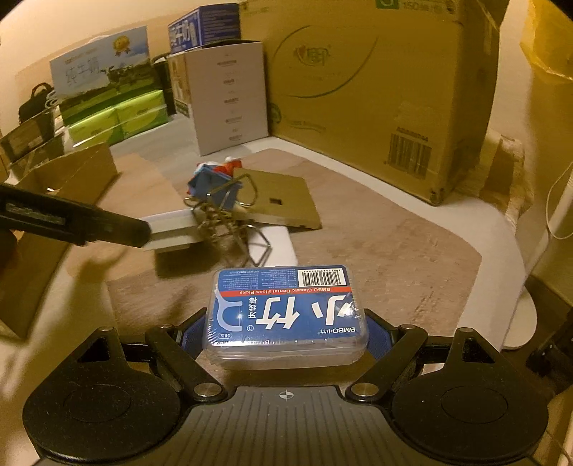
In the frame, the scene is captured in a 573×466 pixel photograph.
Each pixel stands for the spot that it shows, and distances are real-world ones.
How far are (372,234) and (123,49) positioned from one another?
73.1cm

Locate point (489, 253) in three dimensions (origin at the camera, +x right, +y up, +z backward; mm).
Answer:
(219, -5, -227)

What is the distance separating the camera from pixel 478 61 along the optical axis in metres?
0.200

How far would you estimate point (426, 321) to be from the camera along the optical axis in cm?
18.1

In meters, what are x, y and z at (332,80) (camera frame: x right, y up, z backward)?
(0.062, 0.222, -0.302)

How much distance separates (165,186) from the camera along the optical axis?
34.8cm

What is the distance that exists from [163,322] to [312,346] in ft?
0.458

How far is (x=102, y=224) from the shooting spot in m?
0.119

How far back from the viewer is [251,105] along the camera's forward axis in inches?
16.01

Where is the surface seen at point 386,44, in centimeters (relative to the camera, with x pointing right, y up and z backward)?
(11.1, 22.4, -21.6)

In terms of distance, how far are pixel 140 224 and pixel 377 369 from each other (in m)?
0.165

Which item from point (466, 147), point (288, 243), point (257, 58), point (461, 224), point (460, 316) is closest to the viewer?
point (460, 316)

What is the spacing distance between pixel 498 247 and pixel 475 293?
0.299 feet

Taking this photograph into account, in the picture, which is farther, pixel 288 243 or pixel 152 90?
pixel 152 90

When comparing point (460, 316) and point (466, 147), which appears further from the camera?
point (466, 147)

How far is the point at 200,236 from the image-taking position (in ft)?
0.700

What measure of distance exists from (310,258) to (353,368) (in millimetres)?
106

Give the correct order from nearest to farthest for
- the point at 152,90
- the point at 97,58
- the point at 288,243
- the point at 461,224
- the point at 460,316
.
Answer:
the point at 460,316, the point at 288,243, the point at 461,224, the point at 97,58, the point at 152,90

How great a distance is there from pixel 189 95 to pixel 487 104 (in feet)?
1.555

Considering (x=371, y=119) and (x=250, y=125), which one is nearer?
(x=371, y=119)

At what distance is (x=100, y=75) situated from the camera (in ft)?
1.474

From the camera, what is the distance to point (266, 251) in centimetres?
23.3

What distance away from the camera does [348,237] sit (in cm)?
25.5
